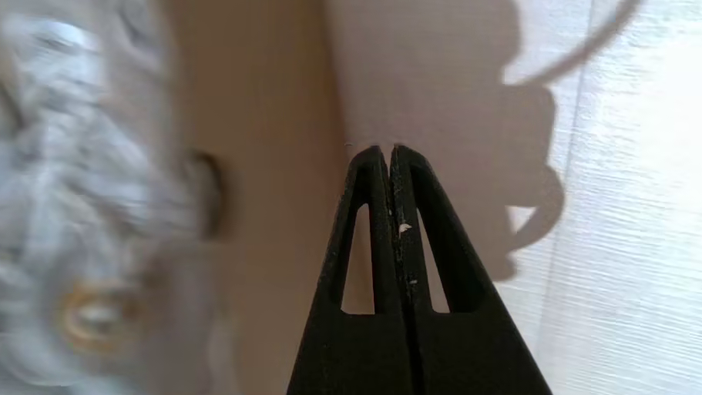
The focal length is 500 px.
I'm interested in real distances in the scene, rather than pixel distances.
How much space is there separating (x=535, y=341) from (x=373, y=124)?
0.472 ft

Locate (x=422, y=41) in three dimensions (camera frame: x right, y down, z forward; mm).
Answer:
(34, -74, 232)

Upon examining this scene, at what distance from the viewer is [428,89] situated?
0.240 meters

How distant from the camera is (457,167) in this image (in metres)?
0.250

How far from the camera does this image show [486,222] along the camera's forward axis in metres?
0.254

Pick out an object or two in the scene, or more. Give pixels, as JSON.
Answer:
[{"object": "shoes", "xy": [29, 192]}]

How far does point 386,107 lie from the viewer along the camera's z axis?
0.249m

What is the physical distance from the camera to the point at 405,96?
9.62 inches

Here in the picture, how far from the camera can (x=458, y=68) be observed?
0.761ft

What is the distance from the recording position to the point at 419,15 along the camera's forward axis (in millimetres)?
229

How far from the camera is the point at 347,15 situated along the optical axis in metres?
0.238

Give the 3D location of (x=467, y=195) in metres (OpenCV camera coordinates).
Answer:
(0.059, -0.001, 0.253)
